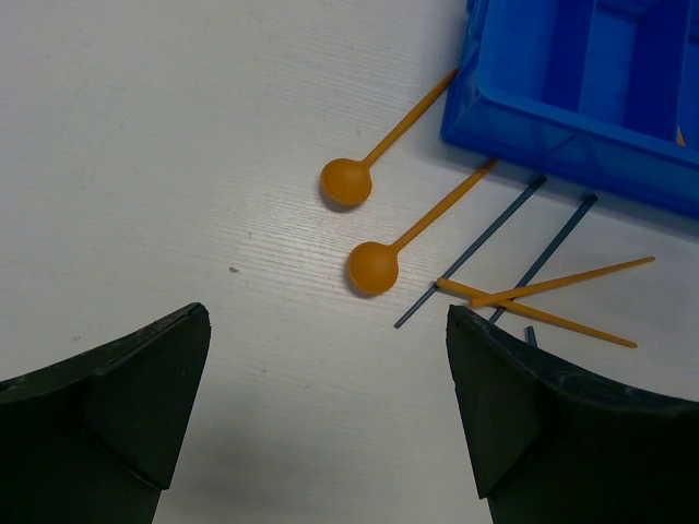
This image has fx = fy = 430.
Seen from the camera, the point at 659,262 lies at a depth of 38.2 centimetres.
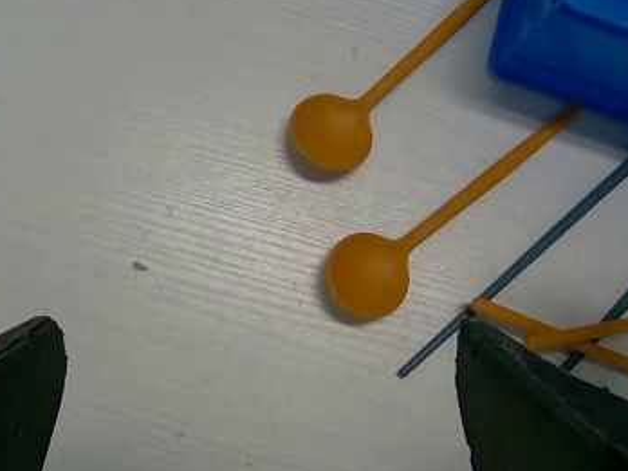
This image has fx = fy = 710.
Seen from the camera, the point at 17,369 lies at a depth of 12.1 centimetres.
